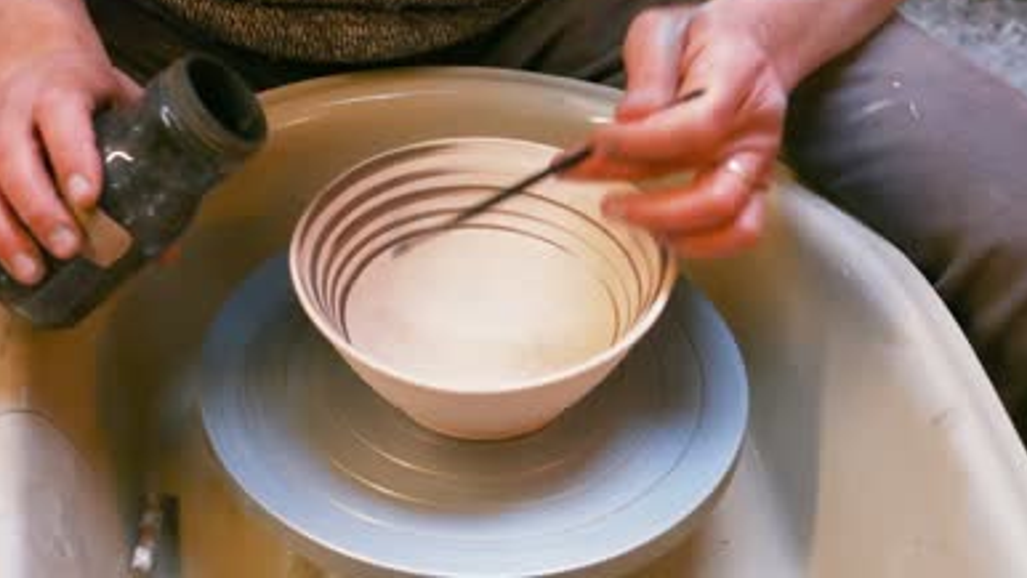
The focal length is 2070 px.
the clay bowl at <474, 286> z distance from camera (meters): 1.03
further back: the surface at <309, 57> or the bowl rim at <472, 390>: surface at <309, 57>
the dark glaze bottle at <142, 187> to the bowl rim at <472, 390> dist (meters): 0.17
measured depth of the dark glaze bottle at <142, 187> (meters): 0.91
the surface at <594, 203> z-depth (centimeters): 102
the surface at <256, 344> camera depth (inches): 40
